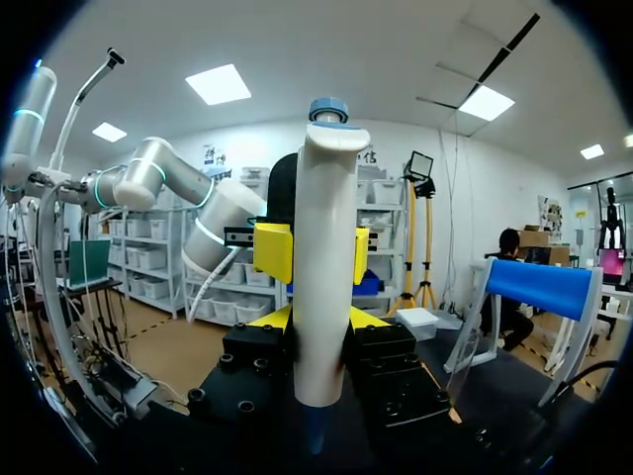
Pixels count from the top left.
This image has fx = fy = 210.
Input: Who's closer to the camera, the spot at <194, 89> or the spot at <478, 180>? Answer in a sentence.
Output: I'd say the spot at <194, 89>.
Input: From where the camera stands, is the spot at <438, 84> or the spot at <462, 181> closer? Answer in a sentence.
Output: It looks like the spot at <438, 84> is nearer.
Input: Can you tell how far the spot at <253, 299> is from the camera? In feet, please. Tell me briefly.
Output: Maybe 6.9 ft.
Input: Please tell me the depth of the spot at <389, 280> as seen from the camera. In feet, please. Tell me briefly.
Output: 7.7 ft.
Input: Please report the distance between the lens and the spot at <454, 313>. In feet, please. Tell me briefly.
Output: 7.4 ft.
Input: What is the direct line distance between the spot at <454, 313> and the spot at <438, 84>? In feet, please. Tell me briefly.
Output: approx 9.1 ft
